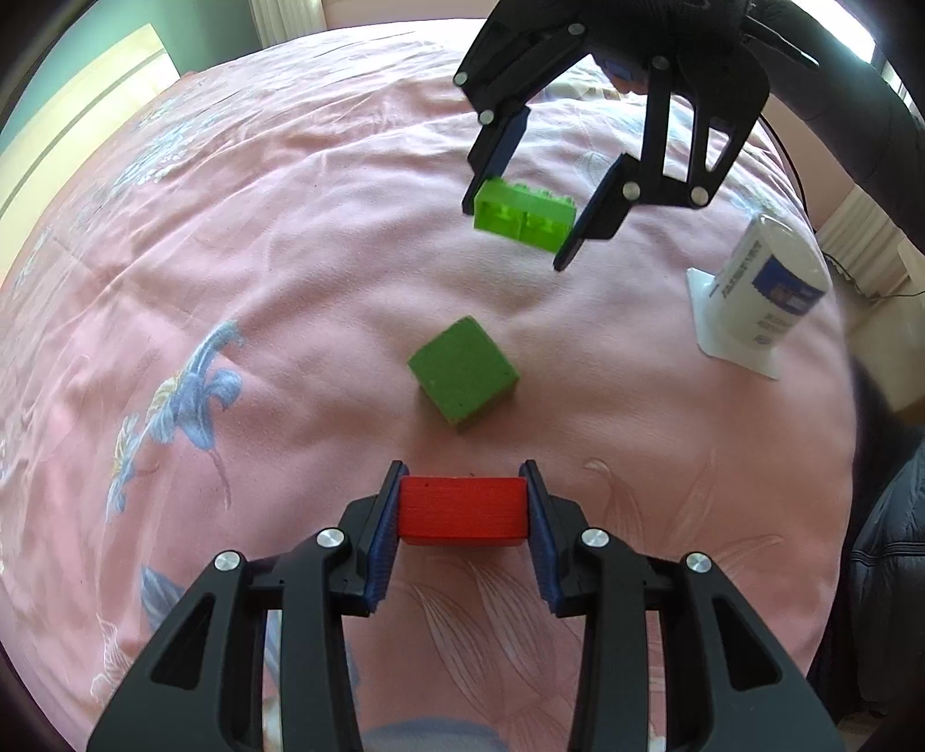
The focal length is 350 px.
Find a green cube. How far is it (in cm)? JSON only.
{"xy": [461, 369], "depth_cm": 12.1}
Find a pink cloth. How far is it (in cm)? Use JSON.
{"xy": [219, 303], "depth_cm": 15.8}
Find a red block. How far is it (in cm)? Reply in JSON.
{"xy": [438, 510], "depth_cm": 10.1}
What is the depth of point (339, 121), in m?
0.24
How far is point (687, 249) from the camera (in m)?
0.17
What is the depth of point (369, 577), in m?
0.07
